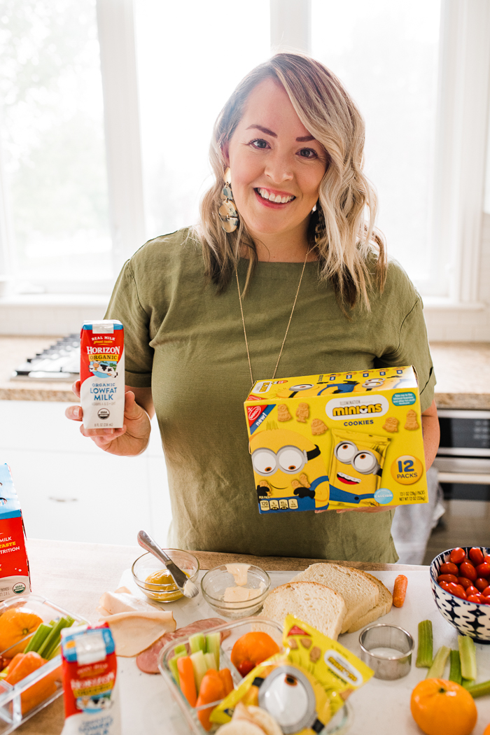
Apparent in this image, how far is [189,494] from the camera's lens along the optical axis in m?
1.25

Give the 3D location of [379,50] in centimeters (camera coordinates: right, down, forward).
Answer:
(54, -127, 235)

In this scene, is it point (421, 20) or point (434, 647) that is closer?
point (434, 647)

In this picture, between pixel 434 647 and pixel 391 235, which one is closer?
pixel 434 647

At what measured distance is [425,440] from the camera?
49.7 inches

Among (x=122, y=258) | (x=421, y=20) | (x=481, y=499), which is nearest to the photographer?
(x=481, y=499)

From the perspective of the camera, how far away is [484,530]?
1.99 meters

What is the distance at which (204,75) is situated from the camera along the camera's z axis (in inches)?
98.6

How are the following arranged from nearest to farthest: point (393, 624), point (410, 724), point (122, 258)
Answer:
point (410, 724) < point (393, 624) < point (122, 258)

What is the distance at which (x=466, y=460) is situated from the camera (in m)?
1.93

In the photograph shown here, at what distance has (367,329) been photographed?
1197 mm

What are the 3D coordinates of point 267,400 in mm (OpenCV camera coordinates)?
(35, 50, 909)

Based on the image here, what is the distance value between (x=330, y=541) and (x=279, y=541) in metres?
0.11

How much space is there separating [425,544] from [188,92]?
6.71 feet

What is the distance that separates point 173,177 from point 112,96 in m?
0.42

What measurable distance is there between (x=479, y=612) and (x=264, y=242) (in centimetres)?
80

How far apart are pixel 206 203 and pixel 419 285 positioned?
62.8 inches

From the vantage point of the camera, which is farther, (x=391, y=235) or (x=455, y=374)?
(x=391, y=235)

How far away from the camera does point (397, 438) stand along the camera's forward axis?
2.93 feet

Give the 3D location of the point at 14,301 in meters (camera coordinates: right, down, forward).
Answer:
(-1.10, -0.31, 2.79)

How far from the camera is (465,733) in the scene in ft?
2.35

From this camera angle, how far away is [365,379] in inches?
37.7

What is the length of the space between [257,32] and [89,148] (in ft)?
2.92
